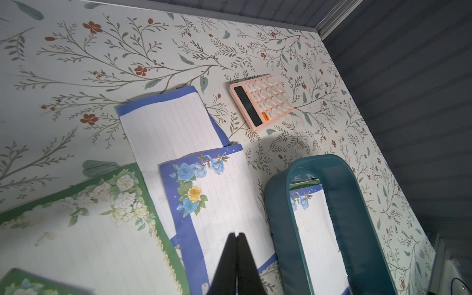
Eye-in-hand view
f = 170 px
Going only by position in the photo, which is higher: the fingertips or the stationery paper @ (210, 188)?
the stationery paper @ (210, 188)
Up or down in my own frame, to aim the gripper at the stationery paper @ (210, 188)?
down
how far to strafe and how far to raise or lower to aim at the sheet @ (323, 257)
14.7 cm right and 19.2 cm down
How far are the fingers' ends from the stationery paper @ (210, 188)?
13.0 cm
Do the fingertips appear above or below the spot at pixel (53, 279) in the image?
above
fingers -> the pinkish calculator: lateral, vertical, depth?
4.4 cm right, 2.9 cm up and 25.1 cm forward
